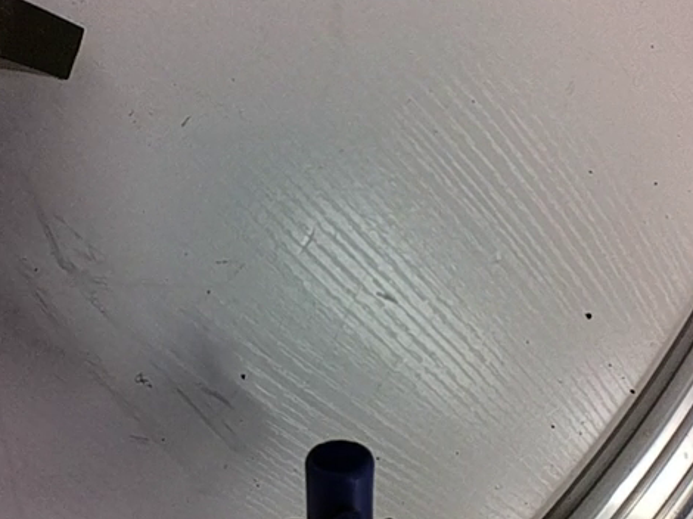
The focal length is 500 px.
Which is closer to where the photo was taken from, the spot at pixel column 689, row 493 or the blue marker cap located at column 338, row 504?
The blue marker cap located at column 338, row 504, it seems.
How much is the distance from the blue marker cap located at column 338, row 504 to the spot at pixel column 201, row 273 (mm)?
Somewhere around 70 mm.
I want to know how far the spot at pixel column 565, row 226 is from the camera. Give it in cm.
15.0 cm from the camera.
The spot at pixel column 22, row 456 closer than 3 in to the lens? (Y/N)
N
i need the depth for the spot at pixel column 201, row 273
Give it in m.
Approximately 0.121 m.
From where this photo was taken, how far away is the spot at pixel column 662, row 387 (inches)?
It's about 6.8 in away.
